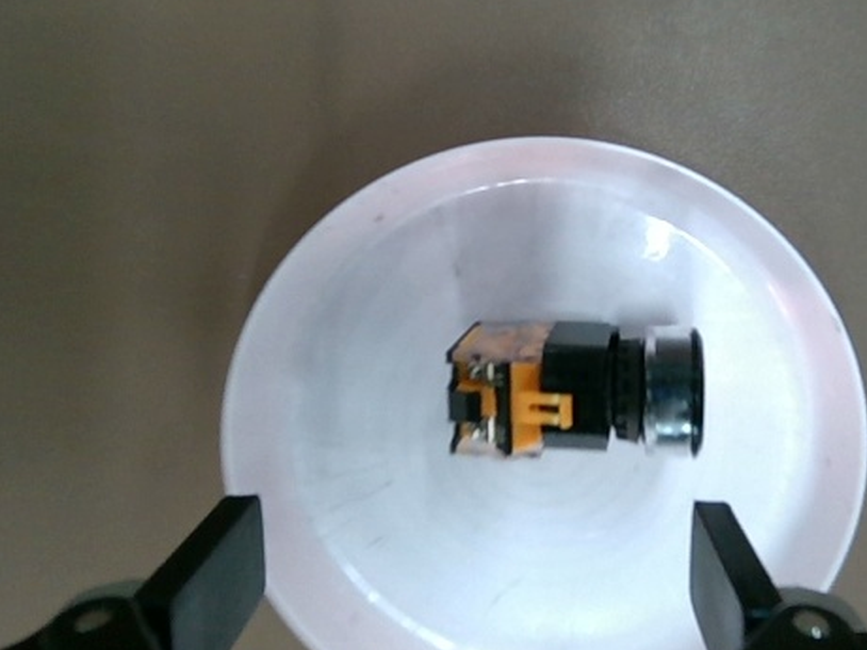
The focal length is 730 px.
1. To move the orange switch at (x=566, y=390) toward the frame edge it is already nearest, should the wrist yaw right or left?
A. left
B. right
A.
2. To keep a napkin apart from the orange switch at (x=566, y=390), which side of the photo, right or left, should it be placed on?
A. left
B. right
A.
